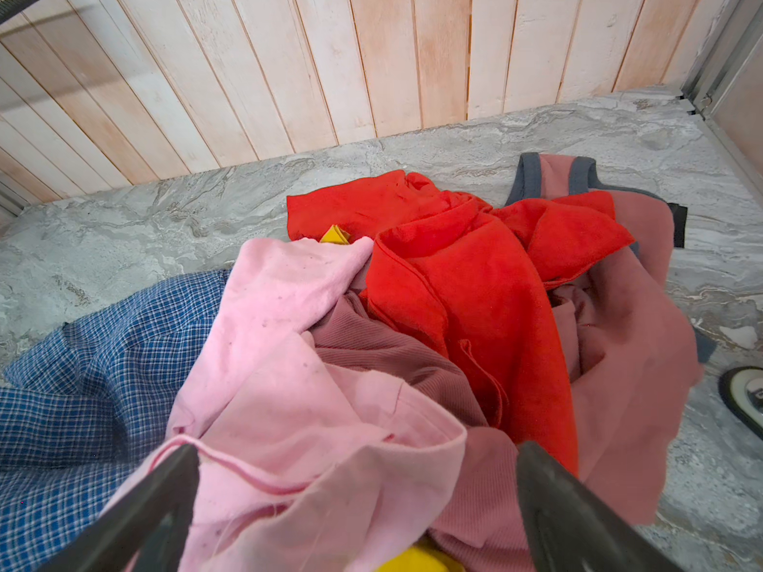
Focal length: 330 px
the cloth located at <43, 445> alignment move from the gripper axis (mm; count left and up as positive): (+231, -128)
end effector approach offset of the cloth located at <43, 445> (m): 0.104
